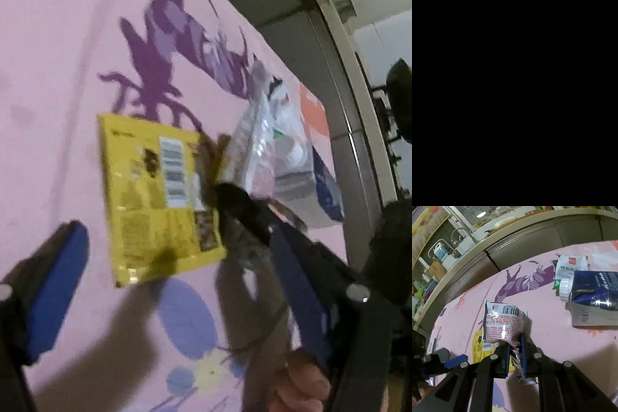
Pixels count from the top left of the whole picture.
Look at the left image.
Input: Where along the depth axis is the yellow snack packet at pixel (159, 197), counting from the camera (millimetres)?
Output: The camera is 160 millimetres from the yellow snack packet at pixel (159, 197).
Input: What depth does the camera see the wok at pixel (410, 103) at (millimetres)?
Output: The depth is 793 millimetres.
Input: Do you think pixel (159, 298) or pixel (78, 206) is closer to the camera?
Output: Pixel (78, 206) is closer.
